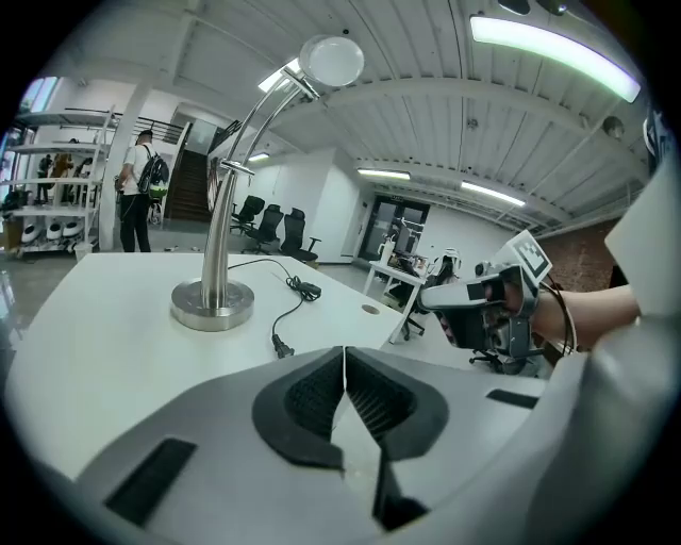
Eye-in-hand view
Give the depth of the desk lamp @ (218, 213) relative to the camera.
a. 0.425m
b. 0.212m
b
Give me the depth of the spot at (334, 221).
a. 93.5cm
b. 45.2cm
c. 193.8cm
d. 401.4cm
d
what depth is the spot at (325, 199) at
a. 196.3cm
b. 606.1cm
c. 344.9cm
c
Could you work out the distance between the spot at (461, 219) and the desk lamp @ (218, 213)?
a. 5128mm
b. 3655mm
a
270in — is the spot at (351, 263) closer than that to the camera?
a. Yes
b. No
a
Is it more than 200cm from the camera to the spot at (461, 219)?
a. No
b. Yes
b
